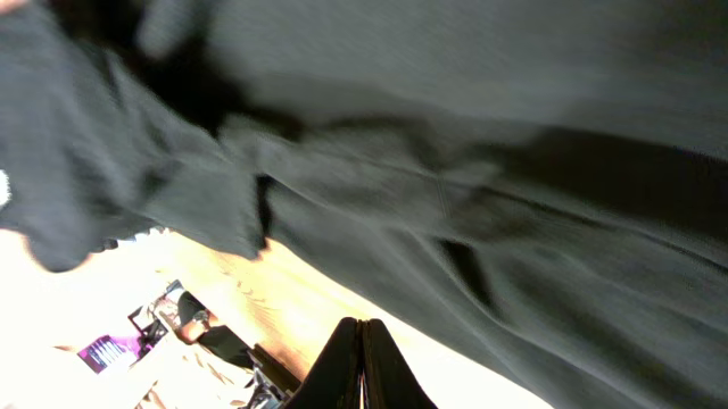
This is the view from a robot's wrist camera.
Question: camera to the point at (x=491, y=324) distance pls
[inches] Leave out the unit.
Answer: 6.6

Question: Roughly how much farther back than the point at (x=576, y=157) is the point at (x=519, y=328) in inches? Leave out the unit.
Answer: 1.7

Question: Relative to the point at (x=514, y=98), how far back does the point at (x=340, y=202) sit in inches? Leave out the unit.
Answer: 3.4

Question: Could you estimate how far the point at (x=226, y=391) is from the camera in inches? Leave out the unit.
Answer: 50.4

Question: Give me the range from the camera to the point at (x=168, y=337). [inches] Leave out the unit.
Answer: 53.8

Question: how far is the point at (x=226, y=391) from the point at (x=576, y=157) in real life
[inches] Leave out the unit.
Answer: 57.0

